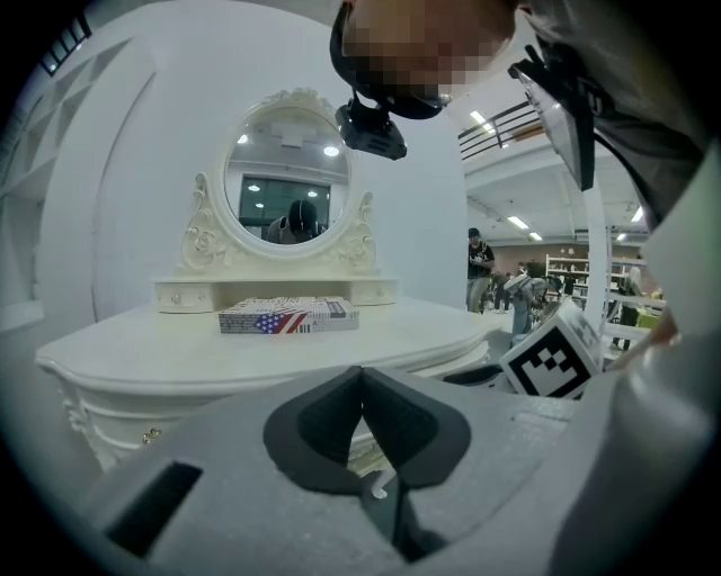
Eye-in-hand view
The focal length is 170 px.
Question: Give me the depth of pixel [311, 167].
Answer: 56.0 centimetres.

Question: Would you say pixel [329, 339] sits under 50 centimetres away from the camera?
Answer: Yes.

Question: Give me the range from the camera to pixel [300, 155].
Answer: 53.5 centimetres.

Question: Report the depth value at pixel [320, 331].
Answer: 29.6 centimetres.

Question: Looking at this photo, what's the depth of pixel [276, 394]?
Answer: 7.1 centimetres.

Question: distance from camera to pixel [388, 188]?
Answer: 67.3 centimetres.

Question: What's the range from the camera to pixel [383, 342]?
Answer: 26.1 centimetres.

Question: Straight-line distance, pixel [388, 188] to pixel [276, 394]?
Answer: 78.2 centimetres.

